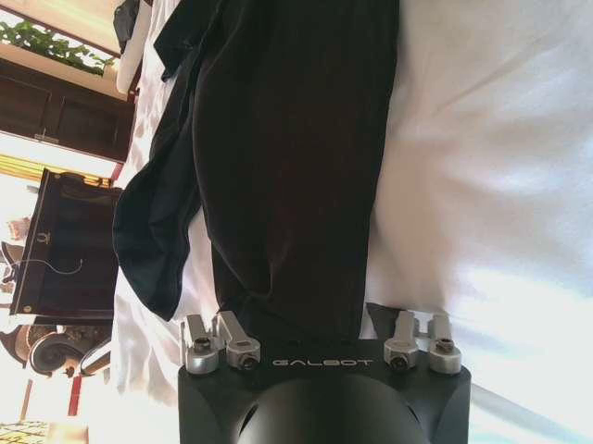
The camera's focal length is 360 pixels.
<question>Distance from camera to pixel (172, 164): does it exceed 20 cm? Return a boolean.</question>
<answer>true</answer>
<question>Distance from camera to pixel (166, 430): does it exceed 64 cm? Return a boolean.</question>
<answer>false</answer>
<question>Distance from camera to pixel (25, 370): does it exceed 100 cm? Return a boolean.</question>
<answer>true</answer>
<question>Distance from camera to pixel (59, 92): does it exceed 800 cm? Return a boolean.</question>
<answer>false</answer>
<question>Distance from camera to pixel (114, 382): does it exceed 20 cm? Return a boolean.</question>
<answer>true</answer>
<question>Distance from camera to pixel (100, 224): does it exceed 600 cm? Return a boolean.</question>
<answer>false</answer>
